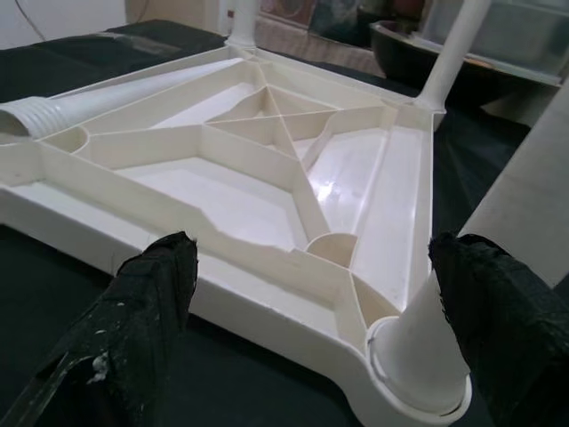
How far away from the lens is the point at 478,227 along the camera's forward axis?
0.122 metres

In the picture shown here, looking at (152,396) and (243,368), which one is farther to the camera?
(243,368)

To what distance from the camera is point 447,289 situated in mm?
95

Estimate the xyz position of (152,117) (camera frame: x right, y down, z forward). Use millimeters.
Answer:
(-122, -84, 327)

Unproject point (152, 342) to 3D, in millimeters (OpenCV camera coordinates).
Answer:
(-26, 26, 71)

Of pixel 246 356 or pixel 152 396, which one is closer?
pixel 152 396

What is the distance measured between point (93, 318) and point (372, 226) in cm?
23.4

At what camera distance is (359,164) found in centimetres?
36.4

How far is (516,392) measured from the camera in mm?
66

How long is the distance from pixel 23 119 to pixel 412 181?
1.055 feet

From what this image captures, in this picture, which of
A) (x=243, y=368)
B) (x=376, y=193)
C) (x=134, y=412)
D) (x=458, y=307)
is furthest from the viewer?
(x=376, y=193)

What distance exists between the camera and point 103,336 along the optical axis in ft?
0.194

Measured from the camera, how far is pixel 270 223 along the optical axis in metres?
0.267

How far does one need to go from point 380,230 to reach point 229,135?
5.65 inches

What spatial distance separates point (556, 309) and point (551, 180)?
0.195ft

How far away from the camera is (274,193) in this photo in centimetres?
29.3

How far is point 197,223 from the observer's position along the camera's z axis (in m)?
0.193

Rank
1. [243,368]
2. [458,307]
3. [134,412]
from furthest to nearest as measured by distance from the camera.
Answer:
[243,368] > [458,307] > [134,412]

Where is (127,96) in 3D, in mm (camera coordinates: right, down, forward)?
(-145, -104, 329)

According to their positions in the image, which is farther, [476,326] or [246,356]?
[246,356]

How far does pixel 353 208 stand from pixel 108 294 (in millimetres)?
249

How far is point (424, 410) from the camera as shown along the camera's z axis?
14.6 cm

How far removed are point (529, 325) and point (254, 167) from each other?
0.253m
